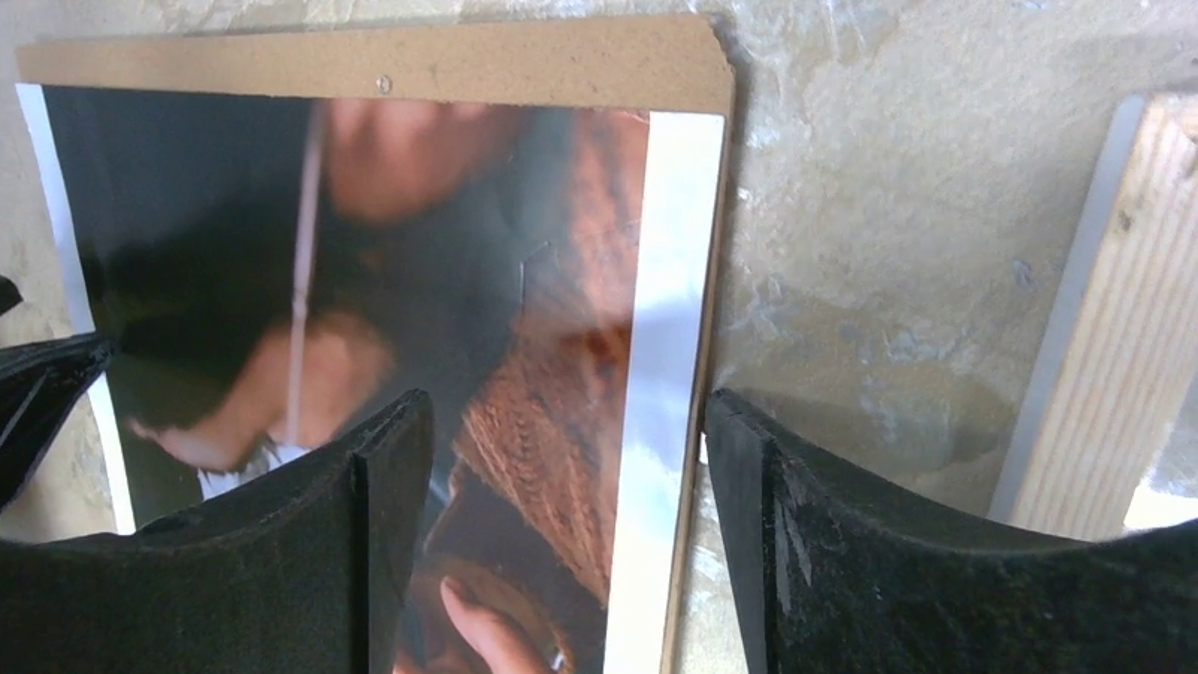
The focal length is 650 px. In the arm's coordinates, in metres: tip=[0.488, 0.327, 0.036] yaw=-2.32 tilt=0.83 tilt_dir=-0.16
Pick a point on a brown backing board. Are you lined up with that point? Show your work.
Brown backing board: pixel (1116, 363)
Spot straight below the gripper: (604, 384)
Offset right in the picture ≈ 0.099 m
Offset up in the picture ≈ 0.020 m
Picture right, in the arm's axes = (cos(yaw), sin(yaw)) = (cos(-2.32), sin(-2.32)) = (-0.681, -0.732)
Picture up, in the arm's axes = (-sin(yaw), cos(yaw)) = (0.732, -0.681)
Move = offset right × picture right + offset up × picture up = 0.099 × (-0.681, -0.732) + 0.020 × (0.732, -0.681) = (-0.053, -0.086) m
New position = tip + move = (0.488, 0.327) + (-0.053, -0.086) = (0.435, 0.241) m
Distance to move = √((-0.053)² + (-0.086)²) = 0.101 m
Lined up (within 0.02 m)? 0.101 ≥ 0.02, so no
